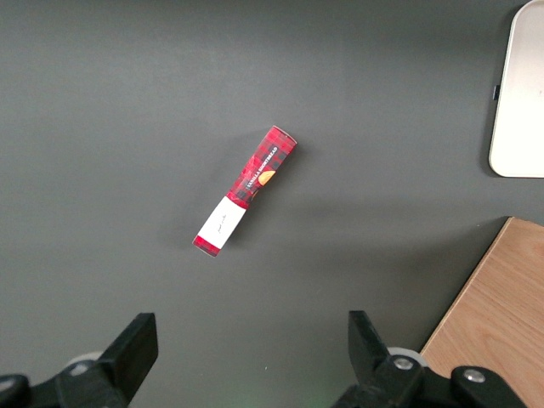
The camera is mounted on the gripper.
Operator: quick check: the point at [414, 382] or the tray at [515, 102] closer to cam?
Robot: point at [414, 382]
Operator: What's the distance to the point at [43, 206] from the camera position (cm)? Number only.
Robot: 55.2
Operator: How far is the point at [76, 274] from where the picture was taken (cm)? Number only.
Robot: 58.3
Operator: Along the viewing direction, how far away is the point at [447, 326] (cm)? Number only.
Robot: 58.6
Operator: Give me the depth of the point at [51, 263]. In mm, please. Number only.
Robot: 576
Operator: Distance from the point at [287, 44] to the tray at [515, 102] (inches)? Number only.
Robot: 14.6
